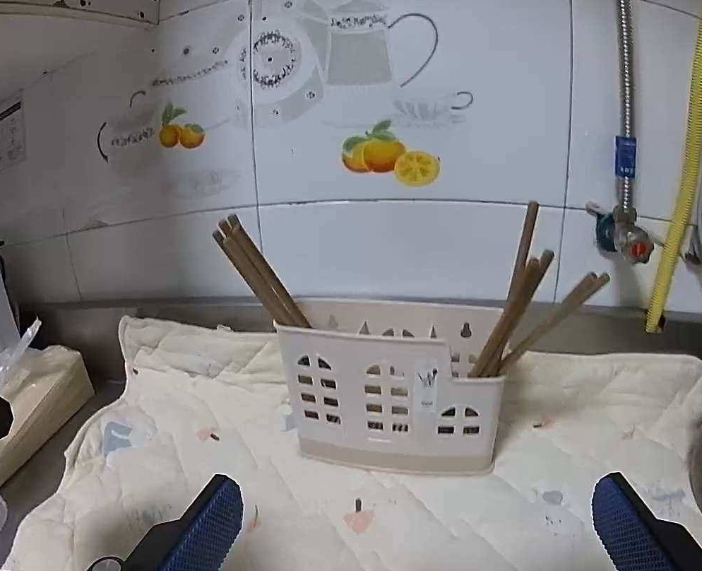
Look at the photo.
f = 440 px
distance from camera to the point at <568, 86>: 14.5 in
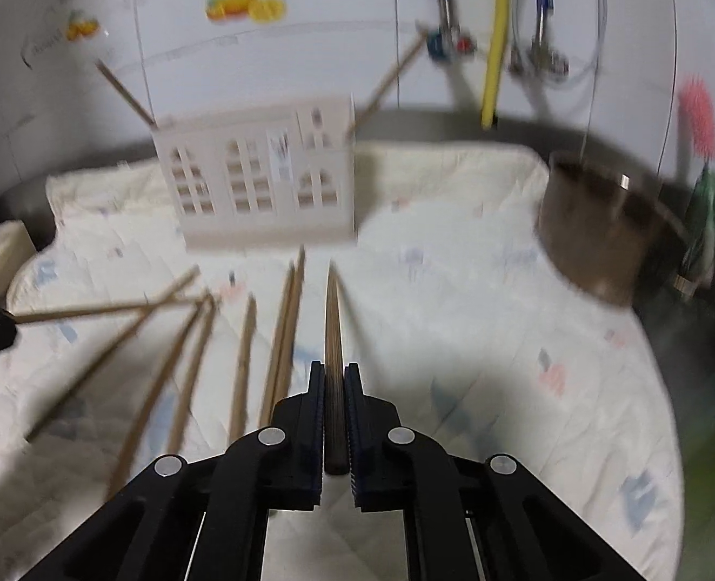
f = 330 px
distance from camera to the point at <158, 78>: 12.3 in
